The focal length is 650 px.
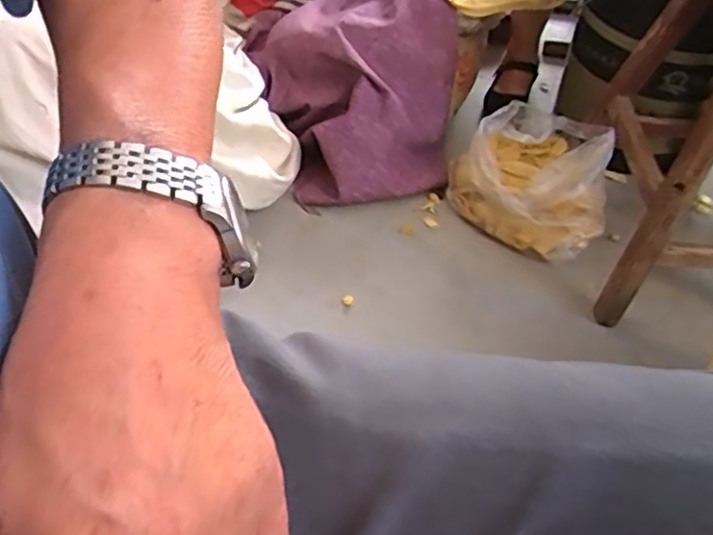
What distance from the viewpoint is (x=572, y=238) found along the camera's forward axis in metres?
1.038

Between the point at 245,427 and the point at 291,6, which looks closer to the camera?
the point at 245,427

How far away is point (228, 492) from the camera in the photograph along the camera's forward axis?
194 mm

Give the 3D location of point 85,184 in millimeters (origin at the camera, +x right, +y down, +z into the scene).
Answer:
(-86, -26, 205)

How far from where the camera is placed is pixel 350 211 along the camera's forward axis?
3.451 ft

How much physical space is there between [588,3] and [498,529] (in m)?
1.015

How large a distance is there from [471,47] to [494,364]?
1.014 metres

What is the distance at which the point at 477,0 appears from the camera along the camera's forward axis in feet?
3.773

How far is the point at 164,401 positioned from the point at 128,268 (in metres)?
0.041

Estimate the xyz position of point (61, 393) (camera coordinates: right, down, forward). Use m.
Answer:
(-0.082, 0.035, 0.180)

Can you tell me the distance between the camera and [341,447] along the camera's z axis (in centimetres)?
27.8

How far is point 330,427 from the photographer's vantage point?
28.3cm

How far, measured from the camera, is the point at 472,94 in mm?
1374

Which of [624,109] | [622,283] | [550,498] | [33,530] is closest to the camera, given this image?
[33,530]

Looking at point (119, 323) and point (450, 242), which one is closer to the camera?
point (119, 323)

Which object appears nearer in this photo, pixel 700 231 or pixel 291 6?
pixel 700 231

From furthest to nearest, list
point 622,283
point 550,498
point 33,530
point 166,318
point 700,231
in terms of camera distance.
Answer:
point 700,231 > point 622,283 > point 550,498 > point 166,318 > point 33,530

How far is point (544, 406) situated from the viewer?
0.279 meters

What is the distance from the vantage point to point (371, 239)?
3.414 feet

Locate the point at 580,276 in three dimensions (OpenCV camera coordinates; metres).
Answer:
(0.352, 0.014, 1.017)

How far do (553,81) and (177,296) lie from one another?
1374 mm

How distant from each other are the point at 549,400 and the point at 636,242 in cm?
68.7

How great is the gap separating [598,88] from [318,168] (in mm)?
523
